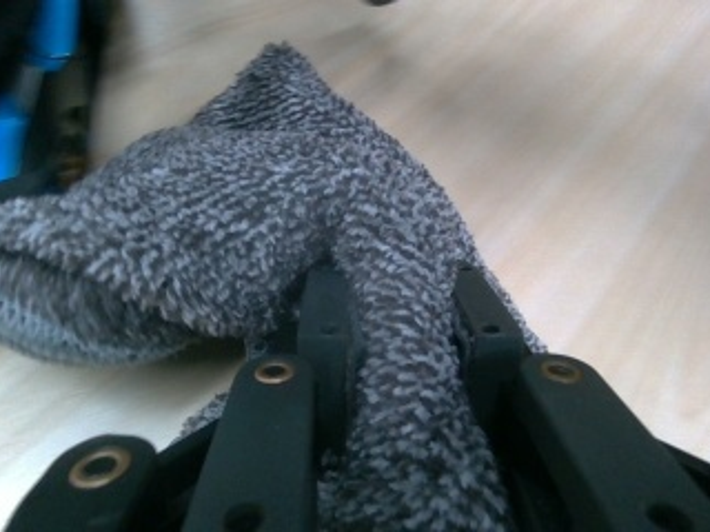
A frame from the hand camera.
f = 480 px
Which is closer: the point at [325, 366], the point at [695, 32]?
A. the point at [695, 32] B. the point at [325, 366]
B.
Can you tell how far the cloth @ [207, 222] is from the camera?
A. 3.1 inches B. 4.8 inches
A.
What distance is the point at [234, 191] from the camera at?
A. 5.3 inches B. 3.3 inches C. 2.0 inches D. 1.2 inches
B.
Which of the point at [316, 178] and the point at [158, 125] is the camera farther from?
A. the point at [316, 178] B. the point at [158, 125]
B.
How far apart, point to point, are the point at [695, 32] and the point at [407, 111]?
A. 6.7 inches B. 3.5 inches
A.
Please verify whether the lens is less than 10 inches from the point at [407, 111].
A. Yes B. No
A.
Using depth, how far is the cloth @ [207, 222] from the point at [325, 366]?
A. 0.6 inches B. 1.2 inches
B.
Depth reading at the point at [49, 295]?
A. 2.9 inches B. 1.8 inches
A.
